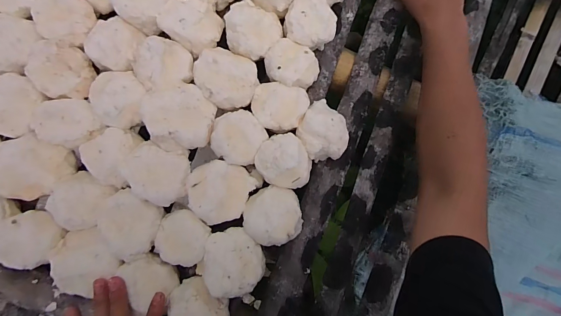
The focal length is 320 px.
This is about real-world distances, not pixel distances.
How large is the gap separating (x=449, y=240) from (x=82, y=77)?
45.6 cm

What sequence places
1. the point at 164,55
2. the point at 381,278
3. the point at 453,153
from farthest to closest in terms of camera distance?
the point at 381,278
the point at 164,55
the point at 453,153

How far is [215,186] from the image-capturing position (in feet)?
1.262

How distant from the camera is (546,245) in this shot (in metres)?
0.598

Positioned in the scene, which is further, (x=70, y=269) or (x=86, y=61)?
(x=86, y=61)

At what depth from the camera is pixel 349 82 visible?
48.1 centimetres

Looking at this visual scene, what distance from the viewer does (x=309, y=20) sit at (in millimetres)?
430

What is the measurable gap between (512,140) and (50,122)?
25.01 inches

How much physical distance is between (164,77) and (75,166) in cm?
16.0

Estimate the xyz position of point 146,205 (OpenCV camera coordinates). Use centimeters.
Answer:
(-15.6, 5.5, 37.3)

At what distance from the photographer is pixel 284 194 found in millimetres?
395

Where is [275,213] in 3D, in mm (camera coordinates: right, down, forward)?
(-6, 67, 382)

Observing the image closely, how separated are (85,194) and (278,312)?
0.905 feet

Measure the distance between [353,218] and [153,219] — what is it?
0.845 feet

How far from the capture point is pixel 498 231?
56.1cm

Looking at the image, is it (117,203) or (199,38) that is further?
(199,38)

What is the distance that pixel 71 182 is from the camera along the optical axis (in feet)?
1.228

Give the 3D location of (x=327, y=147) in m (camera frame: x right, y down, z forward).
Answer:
(0.060, -0.014, 0.411)

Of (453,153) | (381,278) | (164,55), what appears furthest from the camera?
(381,278)

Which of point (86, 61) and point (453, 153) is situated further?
point (86, 61)

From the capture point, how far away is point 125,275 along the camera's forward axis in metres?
0.358

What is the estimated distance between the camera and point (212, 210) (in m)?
0.379

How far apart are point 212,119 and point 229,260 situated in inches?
6.75
